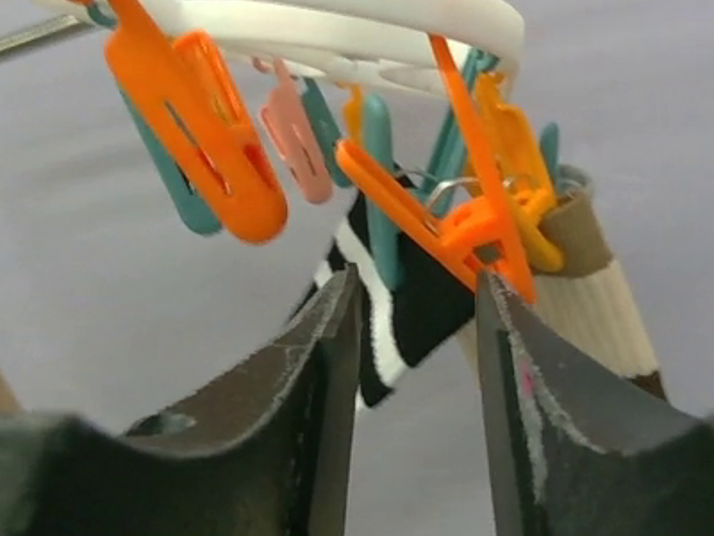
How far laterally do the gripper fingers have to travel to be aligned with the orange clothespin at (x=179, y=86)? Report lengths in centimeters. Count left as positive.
+5.8
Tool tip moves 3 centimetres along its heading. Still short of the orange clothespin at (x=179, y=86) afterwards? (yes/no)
yes
